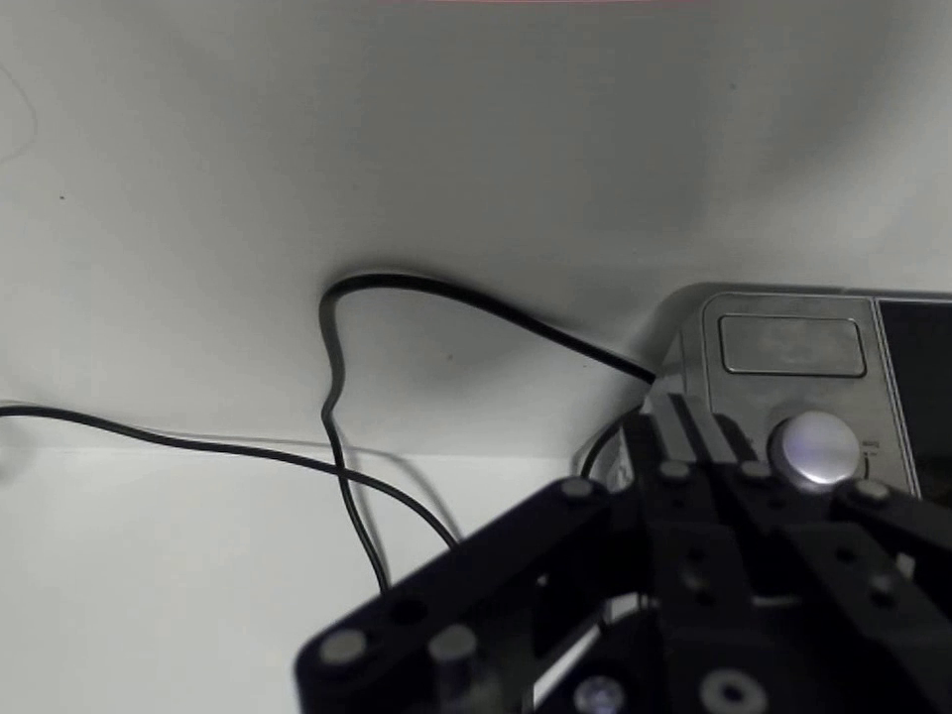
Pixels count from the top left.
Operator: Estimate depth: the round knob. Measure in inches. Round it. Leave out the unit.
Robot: 10
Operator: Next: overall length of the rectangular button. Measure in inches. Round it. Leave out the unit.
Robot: 2
